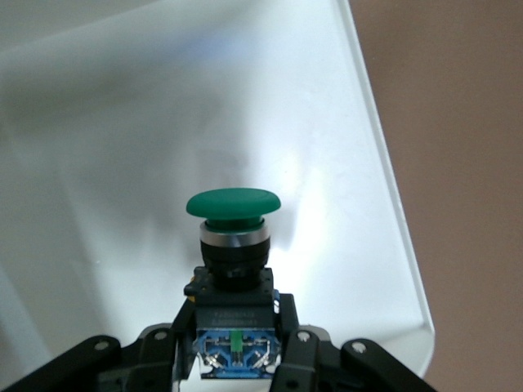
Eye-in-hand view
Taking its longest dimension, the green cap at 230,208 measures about 38 mm.
